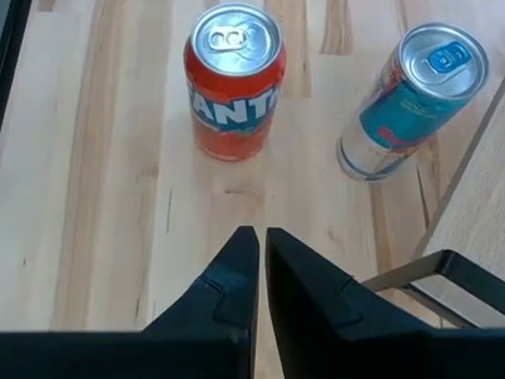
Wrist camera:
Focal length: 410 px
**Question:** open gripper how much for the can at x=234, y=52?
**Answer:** 58 mm.

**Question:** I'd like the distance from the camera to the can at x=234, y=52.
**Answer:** 243 mm.

